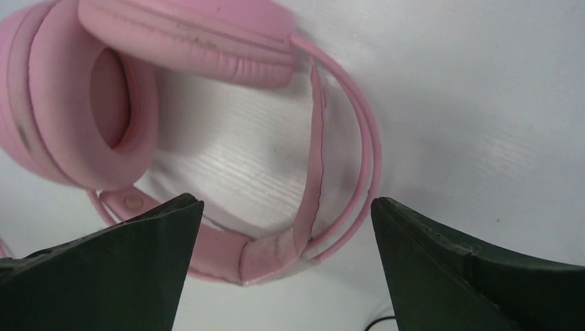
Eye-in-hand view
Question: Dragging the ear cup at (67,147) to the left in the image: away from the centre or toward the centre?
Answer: away from the centre

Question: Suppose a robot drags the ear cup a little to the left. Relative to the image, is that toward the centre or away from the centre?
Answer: away from the centre

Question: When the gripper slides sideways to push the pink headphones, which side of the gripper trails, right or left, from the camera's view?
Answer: right

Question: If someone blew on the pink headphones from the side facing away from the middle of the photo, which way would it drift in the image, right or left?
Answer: right

